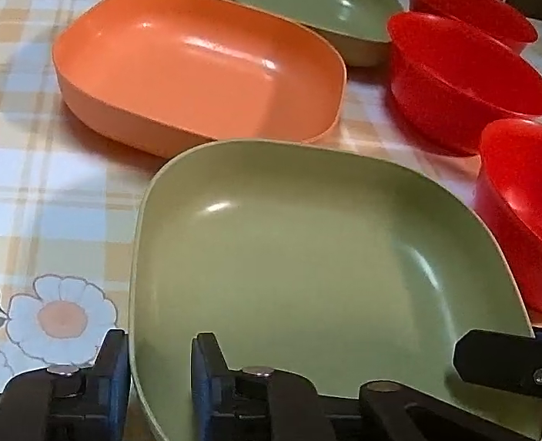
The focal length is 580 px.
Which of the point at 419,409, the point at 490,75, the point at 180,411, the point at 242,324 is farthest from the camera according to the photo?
the point at 490,75

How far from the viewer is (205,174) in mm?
211

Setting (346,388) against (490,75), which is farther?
(490,75)

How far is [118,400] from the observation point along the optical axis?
0.324ft

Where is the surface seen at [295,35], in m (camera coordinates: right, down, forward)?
(0.018, -0.112, 0.337)

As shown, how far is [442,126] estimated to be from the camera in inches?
12.81

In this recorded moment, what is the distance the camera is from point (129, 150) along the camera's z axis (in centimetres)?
26.3

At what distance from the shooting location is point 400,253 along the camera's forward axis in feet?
0.76

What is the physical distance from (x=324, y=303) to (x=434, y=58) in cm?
23.9

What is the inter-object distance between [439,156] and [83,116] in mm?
208

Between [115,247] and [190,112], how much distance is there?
4.02 inches

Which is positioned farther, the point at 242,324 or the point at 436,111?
the point at 436,111

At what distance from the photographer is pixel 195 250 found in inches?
8.00

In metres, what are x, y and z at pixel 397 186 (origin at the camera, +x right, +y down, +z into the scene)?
(0.053, -0.014, 0.233)

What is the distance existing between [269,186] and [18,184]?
0.355 ft

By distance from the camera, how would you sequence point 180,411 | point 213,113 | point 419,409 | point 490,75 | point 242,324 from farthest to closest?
point 490,75
point 213,113
point 242,324
point 180,411
point 419,409

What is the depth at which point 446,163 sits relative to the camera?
1.091 ft

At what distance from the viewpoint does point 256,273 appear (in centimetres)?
20.6

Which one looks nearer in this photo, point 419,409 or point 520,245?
point 419,409

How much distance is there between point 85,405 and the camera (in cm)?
9.1

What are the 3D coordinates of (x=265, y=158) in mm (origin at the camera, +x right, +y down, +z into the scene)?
(-2, -24, 221)

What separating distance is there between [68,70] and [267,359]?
17.8 cm

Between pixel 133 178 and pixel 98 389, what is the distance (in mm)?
166
